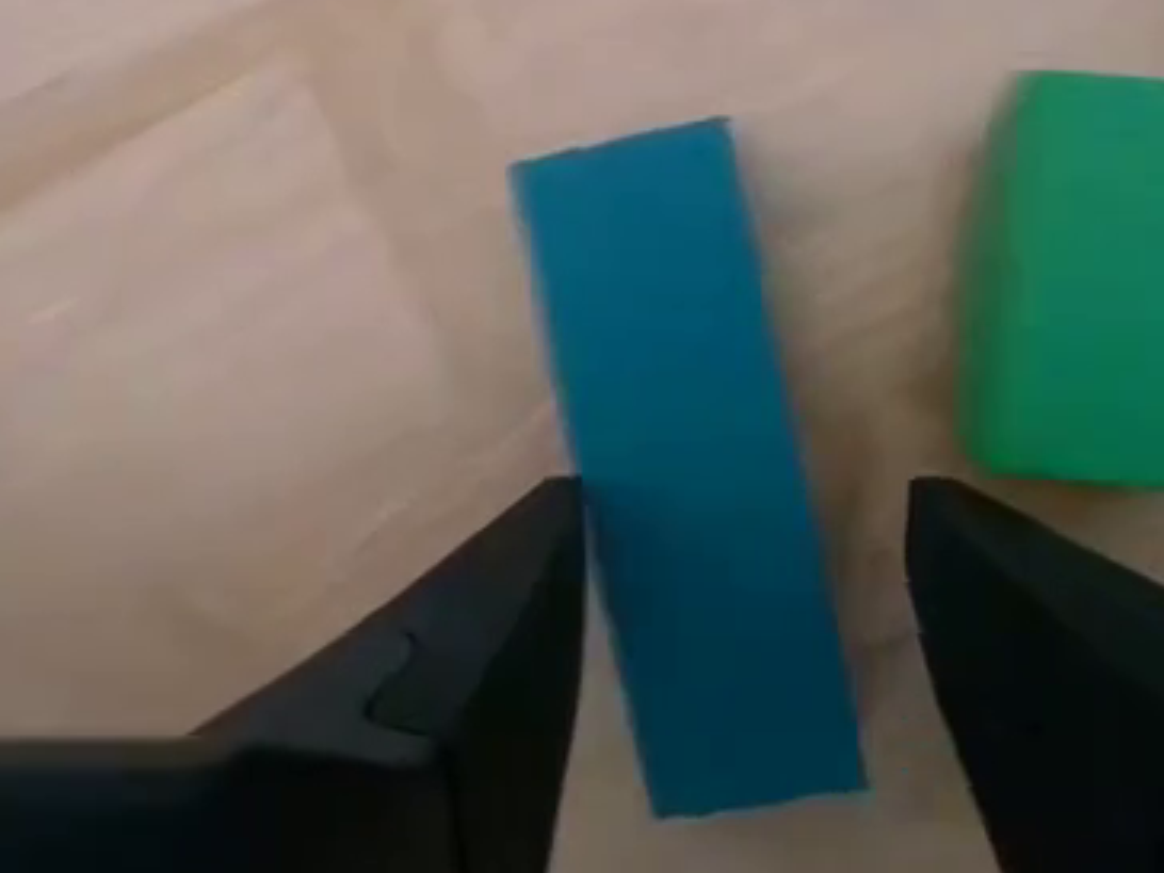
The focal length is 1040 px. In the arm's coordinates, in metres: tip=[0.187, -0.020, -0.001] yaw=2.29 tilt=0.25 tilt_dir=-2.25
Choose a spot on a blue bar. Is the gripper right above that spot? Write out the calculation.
Blue bar: pixel (682, 449)
Where the gripper would land: (737, 530)
Error right in the picture: about -0.006 m
Error up in the picture: about 0.009 m
Picture right, in the arm's axes = (cos(yaw), sin(yaw)) = (cos(2.29), sin(2.29)) = (-0.659, 0.752)
Picture up, in the arm's axes = (-sin(yaw), cos(yaw)) = (-0.752, -0.659)
Move = error right * picture right + error up * picture up = -0.006 * (-0.659, 0.752) + 0.009 * (-0.752, -0.659) = (-0.003, -0.010) m
Target = tip + move = (0.187, -0.020) + (-0.003, -0.010) = (0.184, -0.030) m
Distance to move = sqrt((-0.003)^2 + (-0.010)^2) = 0.010 m
Lined up (within 0.02 m)? 0.010 < 0.02, so yes
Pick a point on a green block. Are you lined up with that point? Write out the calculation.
Green block: pixel (1146, 279)
Where the gripper would land: (737, 530)
Error right in the picture: about 0.038 m
Error up in the picture: about 0.027 m
Picture right, in the arm's axes = (cos(yaw), sin(yaw)) = (cos(2.29), sin(2.29)) = (-0.659, 0.752)
Picture up, in the arm's axes = (-sin(yaw), cos(yaw)) = (-0.752, -0.659)
Move = error right * picture right + error up * picture up = 0.038 * (-0.659, 0.752) + 0.027 * (-0.752, -0.659) = (-0.045, 0.011) m
Target = tip + move = (0.187, -0.020) + (-0.045, 0.011) = (0.142, -0.009) m
Distance to move = sqrt((-0.045)^2 + 0.011^2) = 0.046 m
Lined up (within 0.02 m)? 0.046 >= 0.02, so no
